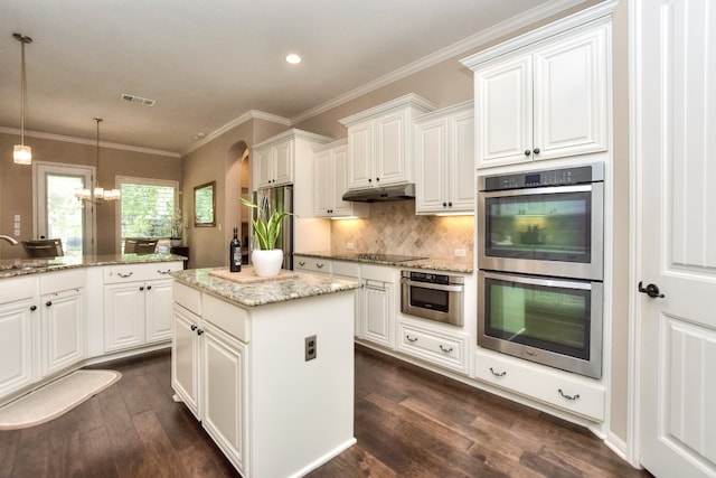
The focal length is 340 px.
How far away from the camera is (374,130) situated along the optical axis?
348cm

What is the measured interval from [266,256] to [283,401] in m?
0.80

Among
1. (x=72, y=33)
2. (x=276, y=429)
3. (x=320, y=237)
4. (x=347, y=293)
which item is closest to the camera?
(x=276, y=429)

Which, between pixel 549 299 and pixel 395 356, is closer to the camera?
pixel 549 299

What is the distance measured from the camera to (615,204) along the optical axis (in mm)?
1862

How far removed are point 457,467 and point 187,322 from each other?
5.67ft

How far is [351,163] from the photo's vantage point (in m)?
3.71

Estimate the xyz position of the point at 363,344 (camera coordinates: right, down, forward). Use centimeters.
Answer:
(5, 108, 349)

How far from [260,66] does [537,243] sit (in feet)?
10.6

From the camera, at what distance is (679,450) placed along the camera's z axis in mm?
1502

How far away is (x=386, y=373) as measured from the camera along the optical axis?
288 centimetres

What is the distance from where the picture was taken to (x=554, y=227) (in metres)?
2.10

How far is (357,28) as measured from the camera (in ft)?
9.60

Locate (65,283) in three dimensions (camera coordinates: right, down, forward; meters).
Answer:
(-2.35, 0.36, 2.73)

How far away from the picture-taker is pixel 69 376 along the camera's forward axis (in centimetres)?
278

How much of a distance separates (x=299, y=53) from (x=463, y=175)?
201 centimetres

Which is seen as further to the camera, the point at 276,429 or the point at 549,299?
the point at 549,299

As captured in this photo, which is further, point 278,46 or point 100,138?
point 100,138

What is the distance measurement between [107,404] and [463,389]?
253 cm

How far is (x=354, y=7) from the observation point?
264cm

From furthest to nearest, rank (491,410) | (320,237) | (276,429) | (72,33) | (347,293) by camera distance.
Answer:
1. (320,237)
2. (72,33)
3. (491,410)
4. (347,293)
5. (276,429)

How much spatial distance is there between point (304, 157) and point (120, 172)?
478 centimetres

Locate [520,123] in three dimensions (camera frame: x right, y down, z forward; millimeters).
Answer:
(1073, -760, 2236)
